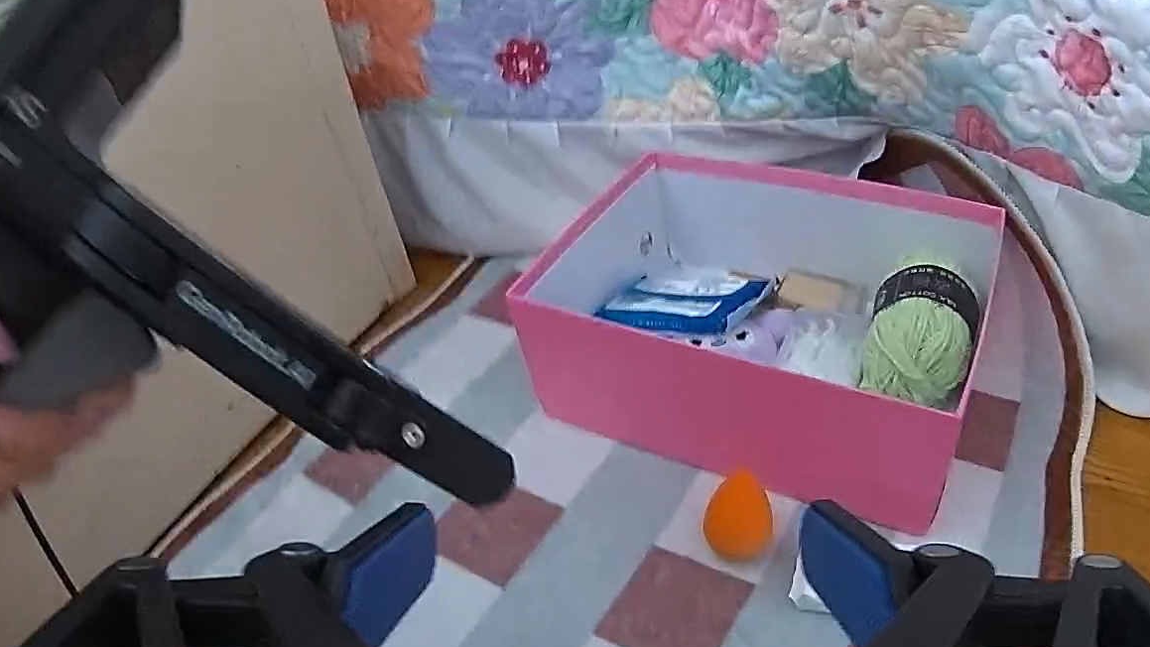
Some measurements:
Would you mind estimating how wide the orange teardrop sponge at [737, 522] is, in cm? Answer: approx. 3.7 cm
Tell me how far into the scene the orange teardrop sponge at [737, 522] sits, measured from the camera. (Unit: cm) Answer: approx. 39.3 cm
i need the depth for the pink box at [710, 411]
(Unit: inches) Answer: approx. 16.5 in
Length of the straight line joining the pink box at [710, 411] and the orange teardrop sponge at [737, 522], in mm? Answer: approx. 66 mm
